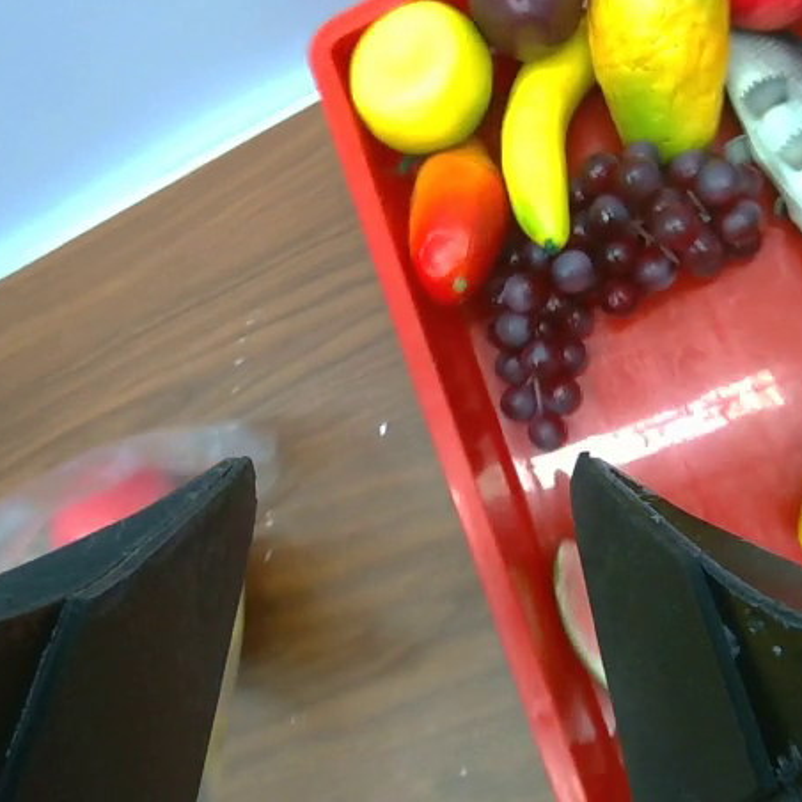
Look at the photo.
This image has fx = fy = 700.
<question>Does the lemon near (421, 78) surpass 0.14 m in width? (Y/N)</question>
<answer>N.</answer>
<question>Tell me how far it is between the yellow banana near (550, 84) and the lemon near (421, 78).</question>
<answer>0.069 m.</answer>
